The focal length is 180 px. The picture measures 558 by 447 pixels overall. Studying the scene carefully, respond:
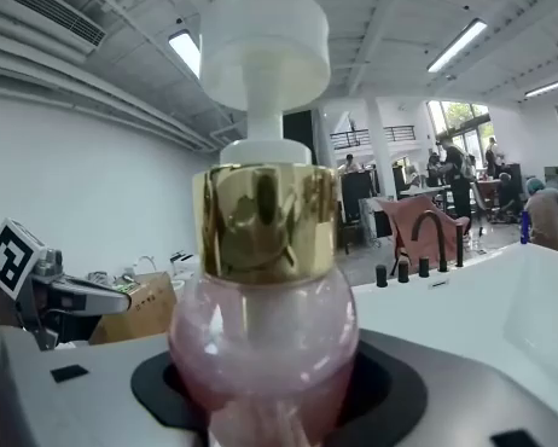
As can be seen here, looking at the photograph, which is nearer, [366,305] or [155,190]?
[366,305]

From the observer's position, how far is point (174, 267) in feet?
8.26

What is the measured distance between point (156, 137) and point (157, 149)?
222 mm

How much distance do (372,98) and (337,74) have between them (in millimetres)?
832

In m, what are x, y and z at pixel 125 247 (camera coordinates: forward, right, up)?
(1.791, -1.834, -0.259)

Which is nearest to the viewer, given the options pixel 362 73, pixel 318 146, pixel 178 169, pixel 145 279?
pixel 145 279

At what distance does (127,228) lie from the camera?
6.184 feet

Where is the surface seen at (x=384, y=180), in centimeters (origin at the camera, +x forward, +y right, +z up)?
(297.5, 189.2, 78.9)

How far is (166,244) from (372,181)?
388.2 centimetres

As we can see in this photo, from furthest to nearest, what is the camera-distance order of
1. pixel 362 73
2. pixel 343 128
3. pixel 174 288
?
1. pixel 343 128
2. pixel 362 73
3. pixel 174 288

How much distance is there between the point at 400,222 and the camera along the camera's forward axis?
54.76 inches

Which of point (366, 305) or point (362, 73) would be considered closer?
point (366, 305)

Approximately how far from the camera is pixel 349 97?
112.26 inches

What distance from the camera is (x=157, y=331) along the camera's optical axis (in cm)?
111.3

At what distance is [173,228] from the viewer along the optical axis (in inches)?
110.28

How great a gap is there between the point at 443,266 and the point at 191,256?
3.04 m

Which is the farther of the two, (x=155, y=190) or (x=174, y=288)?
(x=155, y=190)

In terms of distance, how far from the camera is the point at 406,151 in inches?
279.24

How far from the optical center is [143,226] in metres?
2.16

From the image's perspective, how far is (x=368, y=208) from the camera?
8.778 feet

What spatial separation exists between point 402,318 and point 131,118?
345.0 centimetres

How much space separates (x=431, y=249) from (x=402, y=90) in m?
3.37

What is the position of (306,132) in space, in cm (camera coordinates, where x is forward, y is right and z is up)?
(395.3, 61.6, 210.4)
